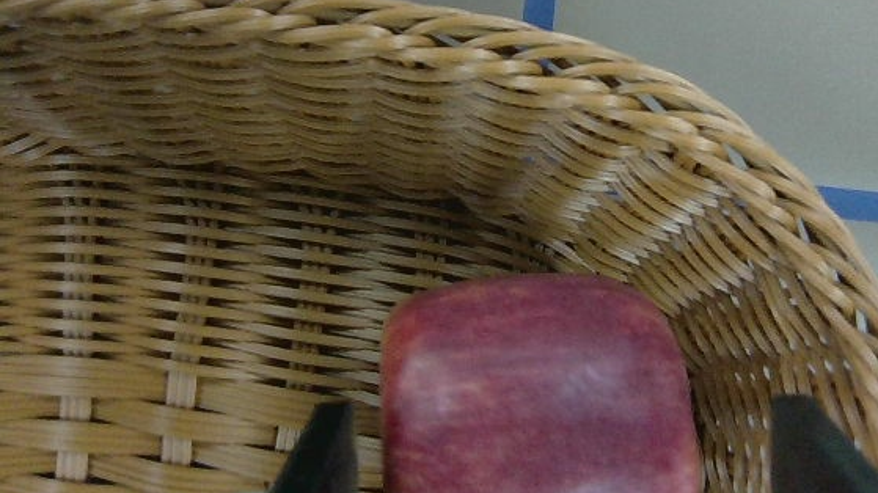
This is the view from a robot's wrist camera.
(1) what depth is the apple at
Answer in cm. No need to be exact. Just the number.
Solution: 16
